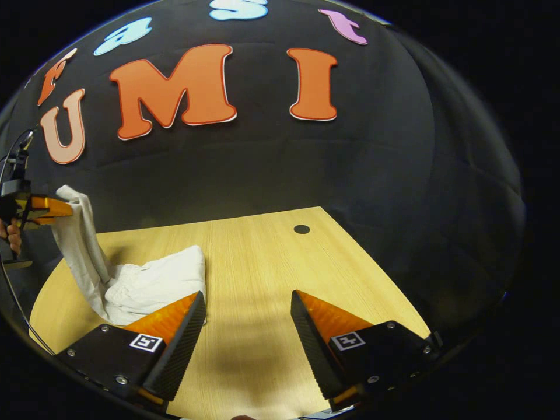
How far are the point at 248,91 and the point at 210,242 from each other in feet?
1.73

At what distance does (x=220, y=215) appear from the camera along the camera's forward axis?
66.5 centimetres

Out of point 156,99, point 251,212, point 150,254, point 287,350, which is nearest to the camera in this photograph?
point 287,350

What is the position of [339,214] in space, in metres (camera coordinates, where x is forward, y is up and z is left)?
(0.813, -0.024, -0.271)

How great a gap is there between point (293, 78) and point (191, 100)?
29.4 cm

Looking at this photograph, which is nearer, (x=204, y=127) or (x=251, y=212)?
(x=204, y=127)

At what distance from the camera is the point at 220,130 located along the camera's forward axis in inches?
18.23

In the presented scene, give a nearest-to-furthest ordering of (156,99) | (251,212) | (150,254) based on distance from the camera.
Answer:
(156,99)
(150,254)
(251,212)

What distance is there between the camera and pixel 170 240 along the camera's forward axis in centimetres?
56.1

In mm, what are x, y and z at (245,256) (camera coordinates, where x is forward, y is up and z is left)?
(505, -149, 95)

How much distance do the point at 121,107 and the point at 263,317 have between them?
71.6cm

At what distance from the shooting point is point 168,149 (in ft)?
1.48

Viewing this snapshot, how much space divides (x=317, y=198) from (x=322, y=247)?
252 mm

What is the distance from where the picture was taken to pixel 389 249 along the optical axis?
716mm

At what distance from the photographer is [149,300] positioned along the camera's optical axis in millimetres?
281

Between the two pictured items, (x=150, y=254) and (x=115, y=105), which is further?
(x=150, y=254)

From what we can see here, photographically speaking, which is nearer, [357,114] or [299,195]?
[357,114]

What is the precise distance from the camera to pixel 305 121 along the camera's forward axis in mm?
508

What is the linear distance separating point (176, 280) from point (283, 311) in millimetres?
245

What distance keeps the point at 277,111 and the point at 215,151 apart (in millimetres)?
228

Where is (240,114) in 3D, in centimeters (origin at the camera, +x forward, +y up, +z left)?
(44.7, 30.2, 9.7)

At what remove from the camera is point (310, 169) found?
2.063ft

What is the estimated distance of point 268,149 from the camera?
544mm
